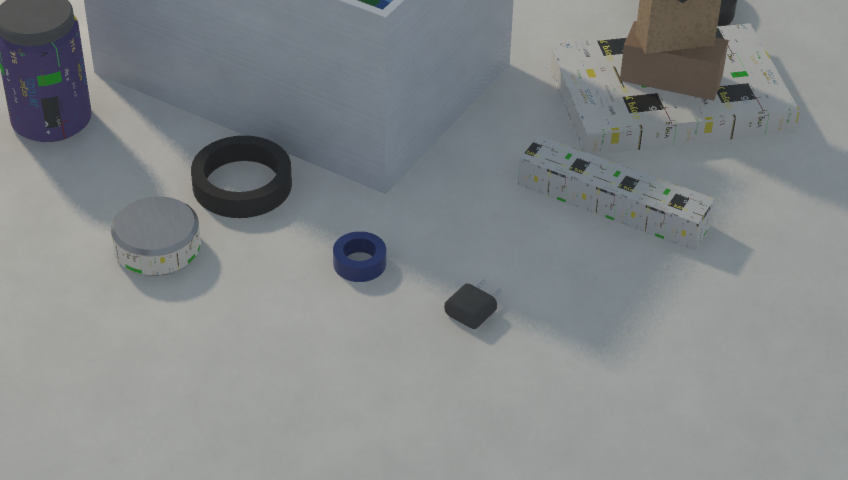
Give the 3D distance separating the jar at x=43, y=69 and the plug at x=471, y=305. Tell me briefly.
Straight line: 0.50 m.
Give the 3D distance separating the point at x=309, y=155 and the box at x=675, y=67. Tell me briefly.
Straight line: 0.40 m.
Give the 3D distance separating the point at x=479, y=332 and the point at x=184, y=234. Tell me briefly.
Straight line: 0.30 m.
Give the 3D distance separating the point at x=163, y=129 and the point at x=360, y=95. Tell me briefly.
Straight line: 0.26 m.
